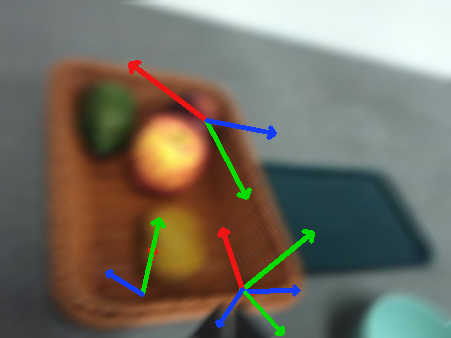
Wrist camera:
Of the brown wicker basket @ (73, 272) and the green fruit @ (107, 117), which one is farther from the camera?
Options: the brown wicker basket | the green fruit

the green fruit

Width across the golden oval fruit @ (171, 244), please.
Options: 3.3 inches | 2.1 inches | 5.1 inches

2.1 inches

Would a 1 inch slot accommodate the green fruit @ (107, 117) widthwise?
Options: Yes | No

No

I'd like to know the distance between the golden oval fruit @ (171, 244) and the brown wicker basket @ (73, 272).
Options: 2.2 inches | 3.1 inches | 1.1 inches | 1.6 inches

3.1 inches

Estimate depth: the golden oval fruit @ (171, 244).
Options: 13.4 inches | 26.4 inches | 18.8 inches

13.4 inches

